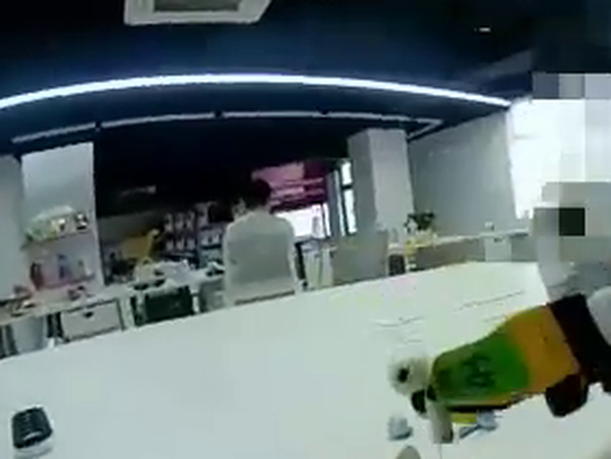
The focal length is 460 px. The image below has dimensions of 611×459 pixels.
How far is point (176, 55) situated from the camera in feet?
11.338

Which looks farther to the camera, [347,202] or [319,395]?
[347,202]

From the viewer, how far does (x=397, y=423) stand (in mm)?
291

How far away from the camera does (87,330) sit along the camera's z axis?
266.0cm

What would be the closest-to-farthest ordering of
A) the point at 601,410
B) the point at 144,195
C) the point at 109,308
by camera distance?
the point at 601,410 → the point at 109,308 → the point at 144,195

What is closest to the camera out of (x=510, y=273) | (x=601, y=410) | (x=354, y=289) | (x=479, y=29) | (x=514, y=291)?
(x=601, y=410)

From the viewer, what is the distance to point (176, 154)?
5.899 meters

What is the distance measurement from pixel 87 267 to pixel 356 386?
3757 mm

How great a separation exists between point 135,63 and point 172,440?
12.187ft

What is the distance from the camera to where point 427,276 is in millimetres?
1194

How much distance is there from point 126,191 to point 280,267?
147.26 inches

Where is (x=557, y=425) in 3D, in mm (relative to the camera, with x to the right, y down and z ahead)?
(161, 129, 245)

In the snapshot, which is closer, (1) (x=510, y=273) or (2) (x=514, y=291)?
(2) (x=514, y=291)

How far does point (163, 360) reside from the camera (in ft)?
2.139

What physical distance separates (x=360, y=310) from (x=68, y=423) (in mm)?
552

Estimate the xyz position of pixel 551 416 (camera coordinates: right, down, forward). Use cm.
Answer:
(16.4, 12.8, 25.9)

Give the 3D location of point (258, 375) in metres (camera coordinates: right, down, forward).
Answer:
(-0.058, 0.161, 0.501)

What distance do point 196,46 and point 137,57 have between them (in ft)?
1.595

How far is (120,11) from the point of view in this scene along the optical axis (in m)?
2.667

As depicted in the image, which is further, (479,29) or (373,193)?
(373,193)

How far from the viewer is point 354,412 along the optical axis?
0.346 meters

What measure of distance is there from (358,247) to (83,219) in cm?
242.4

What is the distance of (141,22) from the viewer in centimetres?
264.7
